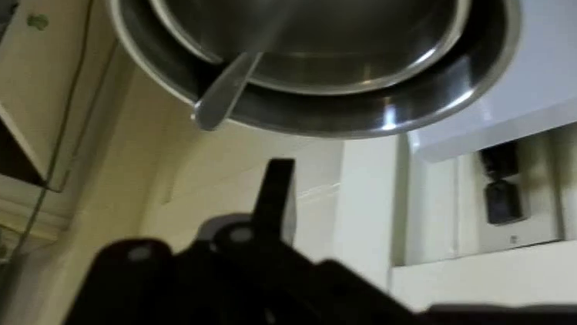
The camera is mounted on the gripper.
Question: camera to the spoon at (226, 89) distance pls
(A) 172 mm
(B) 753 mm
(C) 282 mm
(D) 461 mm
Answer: C

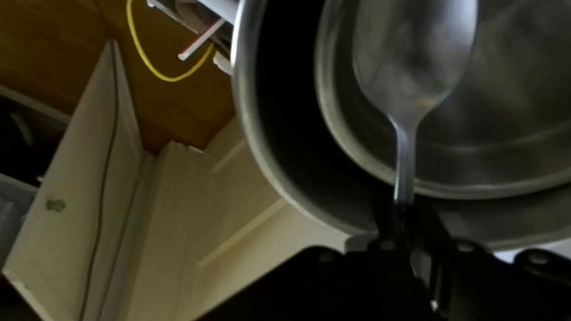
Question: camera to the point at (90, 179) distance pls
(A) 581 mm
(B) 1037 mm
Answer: B

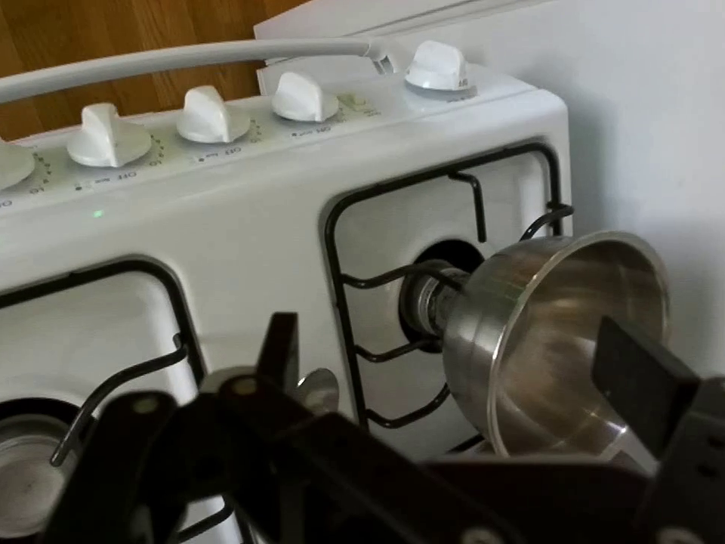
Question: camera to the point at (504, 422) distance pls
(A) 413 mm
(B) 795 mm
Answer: A

